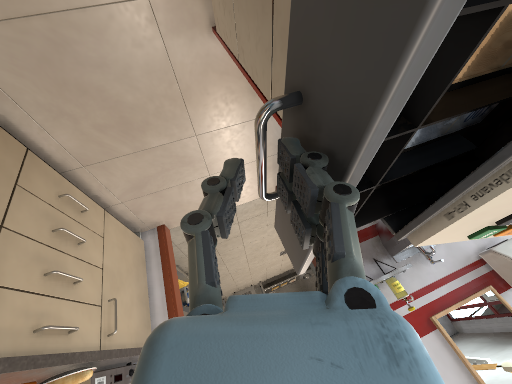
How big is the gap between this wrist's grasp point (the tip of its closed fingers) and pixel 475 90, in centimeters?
23.8

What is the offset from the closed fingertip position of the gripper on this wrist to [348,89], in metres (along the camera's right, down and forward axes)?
(0.035, -0.031, -0.056)

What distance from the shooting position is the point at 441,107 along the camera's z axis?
195mm

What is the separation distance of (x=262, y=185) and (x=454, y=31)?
0.538 ft

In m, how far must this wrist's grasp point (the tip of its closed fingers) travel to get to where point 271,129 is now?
1.313

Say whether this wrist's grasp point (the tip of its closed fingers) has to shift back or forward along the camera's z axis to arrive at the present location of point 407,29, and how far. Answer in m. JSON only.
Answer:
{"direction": "back", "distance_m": 0.085}

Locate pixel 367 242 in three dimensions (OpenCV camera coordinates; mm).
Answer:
(852, 386, 1620)

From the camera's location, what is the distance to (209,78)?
1002 mm

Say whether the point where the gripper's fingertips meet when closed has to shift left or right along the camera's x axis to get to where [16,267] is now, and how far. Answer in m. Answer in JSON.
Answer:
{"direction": "left", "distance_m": 0.755}

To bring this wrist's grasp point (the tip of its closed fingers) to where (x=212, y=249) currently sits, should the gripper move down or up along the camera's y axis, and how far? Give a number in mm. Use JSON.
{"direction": "down", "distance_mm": 38}

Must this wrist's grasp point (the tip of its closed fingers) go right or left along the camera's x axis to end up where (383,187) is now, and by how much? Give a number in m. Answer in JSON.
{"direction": "right", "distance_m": 0.204}

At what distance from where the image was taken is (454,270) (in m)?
1.482

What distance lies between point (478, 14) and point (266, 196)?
179 millimetres

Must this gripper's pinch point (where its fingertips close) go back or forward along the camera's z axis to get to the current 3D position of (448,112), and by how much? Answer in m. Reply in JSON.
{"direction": "forward", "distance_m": 0.046}

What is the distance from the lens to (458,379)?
1164 millimetres

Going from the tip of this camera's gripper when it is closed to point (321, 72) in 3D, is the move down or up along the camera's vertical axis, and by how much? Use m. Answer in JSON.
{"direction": "up", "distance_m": 0.045}

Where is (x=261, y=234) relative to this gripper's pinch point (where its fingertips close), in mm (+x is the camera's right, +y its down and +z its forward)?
(67, 555, 2566)

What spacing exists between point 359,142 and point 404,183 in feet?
1.063

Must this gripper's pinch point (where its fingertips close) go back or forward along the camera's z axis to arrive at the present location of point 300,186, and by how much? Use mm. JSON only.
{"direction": "back", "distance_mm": 39}

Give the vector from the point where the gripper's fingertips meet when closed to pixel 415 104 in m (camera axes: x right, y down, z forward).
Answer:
(0.129, -0.061, 0.031)
